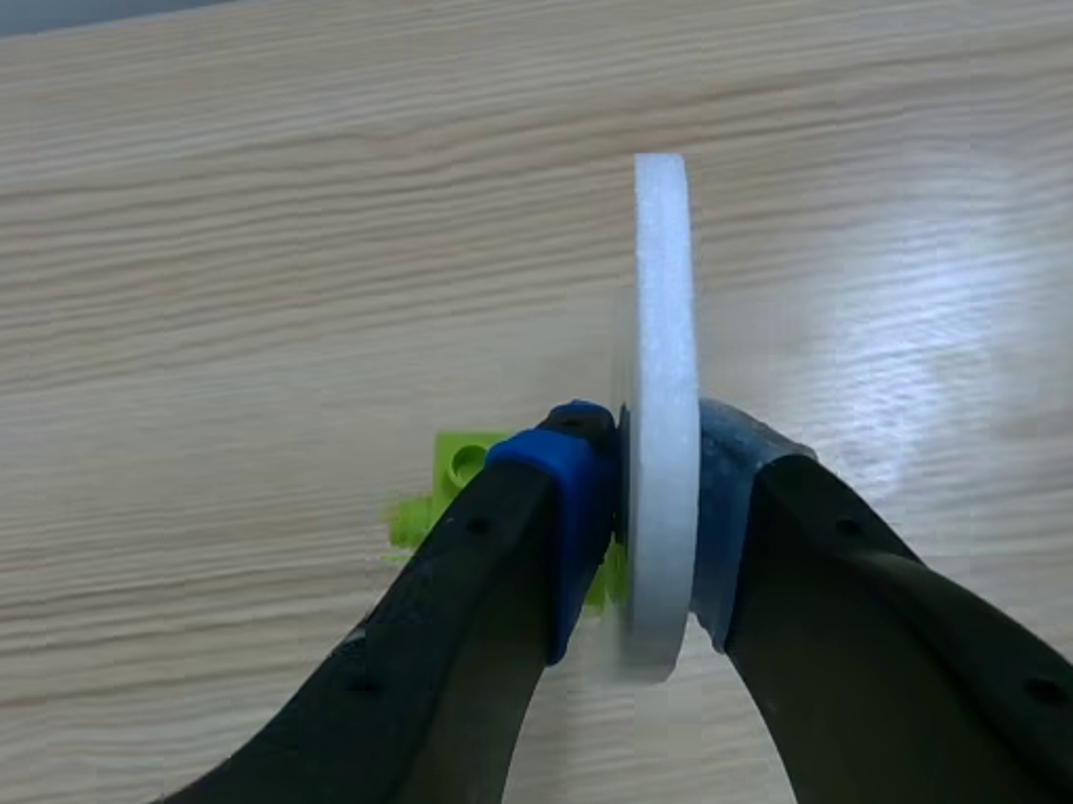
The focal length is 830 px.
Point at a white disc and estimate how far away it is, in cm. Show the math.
Position in the image: (664, 284)
Opposite edges: (655, 681), (668, 154)
Apparent size = sqrt((668 - 655)^2 + (681 - 154)^2) = 527 px
Actual size: about 8.2 cm
Depth = focal length * actual size / apparent size = 830 * 8.2 / 527 = 12.9 cm
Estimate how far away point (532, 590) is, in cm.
11.5
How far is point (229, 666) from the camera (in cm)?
19.8
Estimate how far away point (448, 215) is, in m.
0.246
